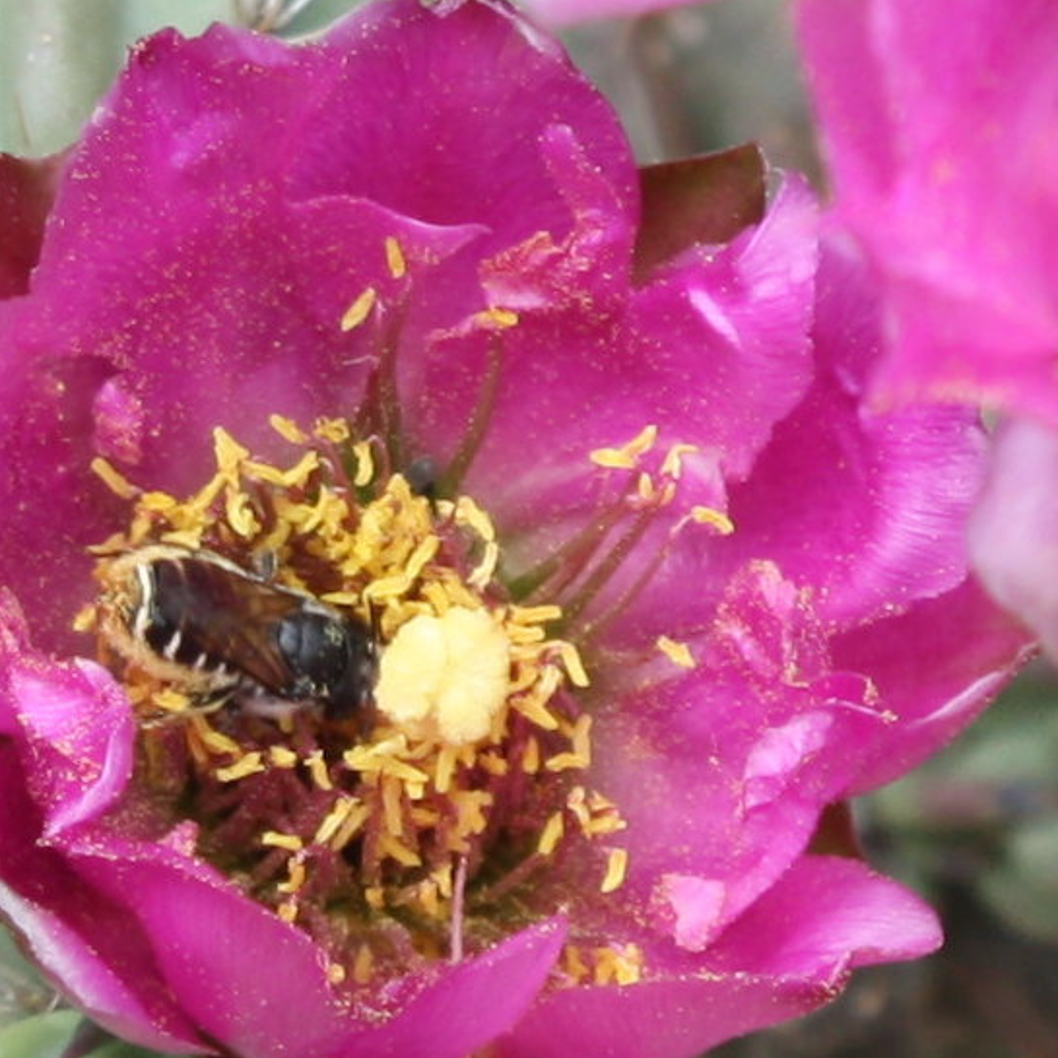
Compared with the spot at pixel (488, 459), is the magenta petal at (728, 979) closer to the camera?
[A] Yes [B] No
A
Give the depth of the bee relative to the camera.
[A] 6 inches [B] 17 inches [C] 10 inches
A
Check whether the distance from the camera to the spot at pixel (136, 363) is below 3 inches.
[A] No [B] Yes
A
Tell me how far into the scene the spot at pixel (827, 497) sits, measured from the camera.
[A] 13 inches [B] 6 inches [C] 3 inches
B
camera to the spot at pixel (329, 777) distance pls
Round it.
6 inches.
